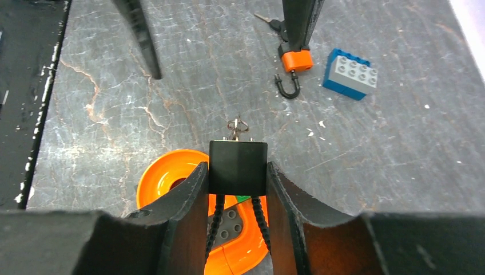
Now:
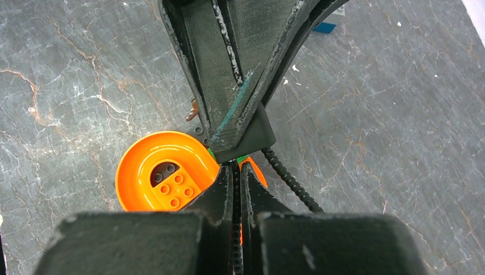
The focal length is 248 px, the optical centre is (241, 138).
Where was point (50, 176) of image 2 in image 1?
[84, 166]
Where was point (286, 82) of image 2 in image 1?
[311, 134]
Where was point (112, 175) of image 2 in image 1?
[136, 179]
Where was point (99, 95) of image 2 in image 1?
[146, 107]
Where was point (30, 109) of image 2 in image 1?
[87, 106]
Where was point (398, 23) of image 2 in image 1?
[426, 106]
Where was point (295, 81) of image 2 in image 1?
[319, 135]
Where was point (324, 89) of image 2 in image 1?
[346, 148]
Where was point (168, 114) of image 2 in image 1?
[199, 138]
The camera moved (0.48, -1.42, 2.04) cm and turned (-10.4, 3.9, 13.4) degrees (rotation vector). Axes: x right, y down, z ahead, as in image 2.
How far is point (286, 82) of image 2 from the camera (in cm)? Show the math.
Same point in image 1: (311, 134)
Lens distortion: small
Without the rotation = (311, 134) rotated by (10.4, -3.9, -13.4) degrees = (287, 75)
Shift in y = 75 - 82 = -7 px, too small to triangulate
Depth by eye ≈ 32.2 cm
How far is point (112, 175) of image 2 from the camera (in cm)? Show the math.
Same point in image 1: (136, 179)
Lens distortion: small
Without the rotation = (136, 179) rotated by (10.4, -3.9, -13.4) degrees = (126, 160)
Shift in y = 160 - 175 = -15 px
Pixels from centre = 160 - 138 = 22 px
Depth = (focal length · move down - pixels from centre · move ahead) / shift = (248 · (-1.42) - 22 · 2.04) / (-15) = (-352.16 - 44.88) / (-15) = -397.04 / (-15) = 26.5 cm
